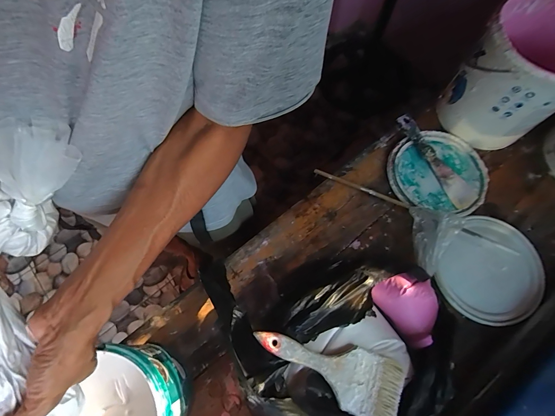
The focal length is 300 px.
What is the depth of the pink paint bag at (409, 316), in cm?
44.7
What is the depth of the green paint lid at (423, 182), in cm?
56.7
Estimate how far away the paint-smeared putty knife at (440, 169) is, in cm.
56.8
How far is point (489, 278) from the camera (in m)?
0.504
